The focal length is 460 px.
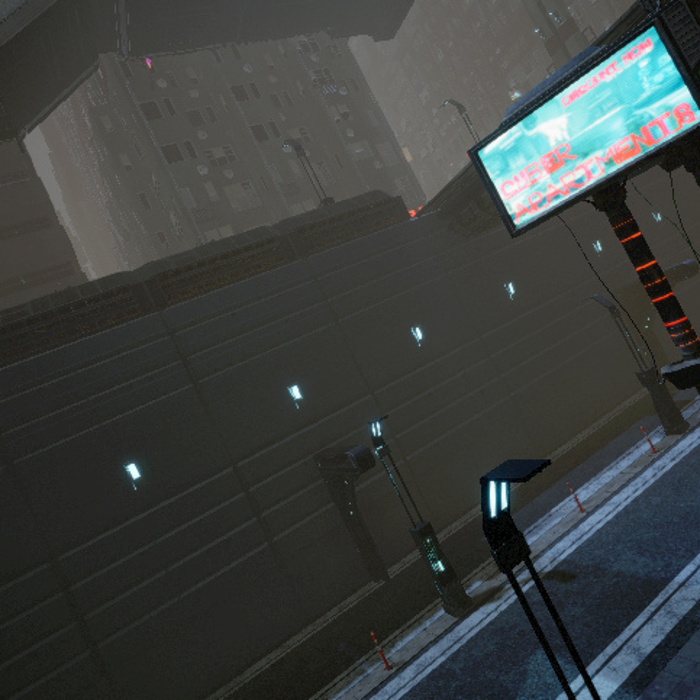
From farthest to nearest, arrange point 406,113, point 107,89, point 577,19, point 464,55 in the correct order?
1. point 406,113
2. point 464,55
3. point 577,19
4. point 107,89

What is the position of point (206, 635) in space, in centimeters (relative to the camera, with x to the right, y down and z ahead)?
(-459, 912, 1406)

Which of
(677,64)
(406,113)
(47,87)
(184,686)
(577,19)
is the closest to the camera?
(677,64)

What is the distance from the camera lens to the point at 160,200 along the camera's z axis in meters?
28.5

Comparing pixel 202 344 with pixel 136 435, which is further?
pixel 202 344

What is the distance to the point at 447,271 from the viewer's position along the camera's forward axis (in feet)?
70.1

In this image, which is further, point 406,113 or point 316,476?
point 406,113

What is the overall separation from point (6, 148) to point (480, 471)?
1182 inches

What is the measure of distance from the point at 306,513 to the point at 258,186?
885 inches

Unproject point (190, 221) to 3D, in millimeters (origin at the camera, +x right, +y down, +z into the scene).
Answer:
(-9580, -7646, 27206)

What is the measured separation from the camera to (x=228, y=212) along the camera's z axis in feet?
92.9

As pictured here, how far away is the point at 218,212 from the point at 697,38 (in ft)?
84.0

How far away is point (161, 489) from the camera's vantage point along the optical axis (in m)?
14.6

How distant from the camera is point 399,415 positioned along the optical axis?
1844 cm

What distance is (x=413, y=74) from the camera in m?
71.7

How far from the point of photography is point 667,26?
242 inches

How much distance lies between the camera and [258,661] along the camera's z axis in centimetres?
1434

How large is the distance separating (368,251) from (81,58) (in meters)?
16.6

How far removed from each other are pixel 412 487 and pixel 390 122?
74540 millimetres

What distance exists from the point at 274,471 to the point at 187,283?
758 cm

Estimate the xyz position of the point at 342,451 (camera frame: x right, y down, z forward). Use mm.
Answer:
(-274, 3185, 14364)

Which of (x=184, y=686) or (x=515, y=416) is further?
(x=515, y=416)

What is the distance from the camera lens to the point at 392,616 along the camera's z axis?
13.7 meters
